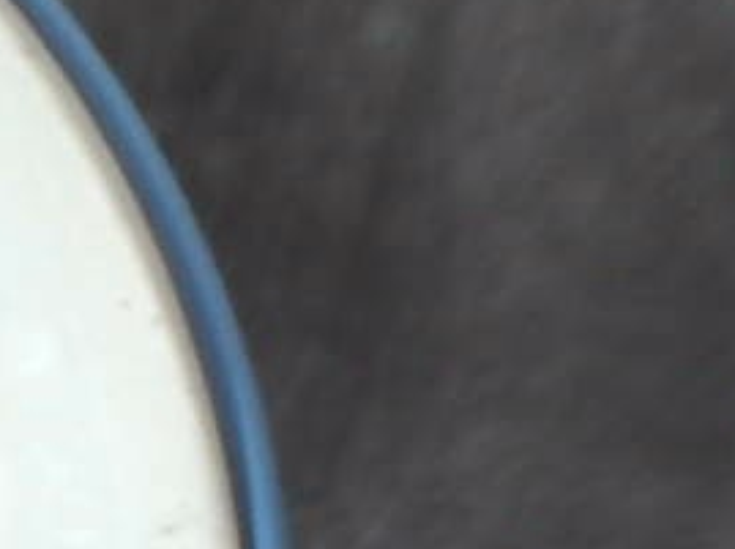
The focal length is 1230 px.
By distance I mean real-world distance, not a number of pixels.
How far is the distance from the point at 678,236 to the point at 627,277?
0.036 feet

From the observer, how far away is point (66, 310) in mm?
135

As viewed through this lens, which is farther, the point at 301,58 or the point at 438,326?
the point at 301,58

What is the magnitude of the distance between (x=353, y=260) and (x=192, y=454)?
11.4cm

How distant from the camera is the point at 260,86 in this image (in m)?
0.257

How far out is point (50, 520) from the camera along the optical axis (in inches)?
5.38

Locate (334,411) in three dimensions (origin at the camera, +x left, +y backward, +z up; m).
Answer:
(0.006, -0.232, -0.026)

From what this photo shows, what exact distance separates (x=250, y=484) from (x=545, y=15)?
148 mm

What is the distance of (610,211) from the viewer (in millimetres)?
223

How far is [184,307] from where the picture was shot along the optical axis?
11.6 cm

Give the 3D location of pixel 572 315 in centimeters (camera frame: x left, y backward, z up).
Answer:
(-3.6, -22.0, -0.7)

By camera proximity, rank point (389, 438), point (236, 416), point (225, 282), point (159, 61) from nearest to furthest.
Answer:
point (236, 416) < point (389, 438) < point (225, 282) < point (159, 61)

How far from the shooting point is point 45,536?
137 mm

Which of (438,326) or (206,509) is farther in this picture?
(438,326)

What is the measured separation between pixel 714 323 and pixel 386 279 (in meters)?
0.059

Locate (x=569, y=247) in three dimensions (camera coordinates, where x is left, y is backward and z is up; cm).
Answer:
(-3.6, -22.4, 0.5)

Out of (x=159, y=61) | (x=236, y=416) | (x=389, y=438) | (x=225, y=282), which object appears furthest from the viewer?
(x=159, y=61)

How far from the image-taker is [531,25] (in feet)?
0.782

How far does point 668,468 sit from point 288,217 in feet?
0.287

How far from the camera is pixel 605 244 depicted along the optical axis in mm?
222

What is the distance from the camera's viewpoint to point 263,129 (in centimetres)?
25.4

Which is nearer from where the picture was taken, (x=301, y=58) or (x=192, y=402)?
(x=192, y=402)

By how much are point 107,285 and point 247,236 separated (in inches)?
4.56
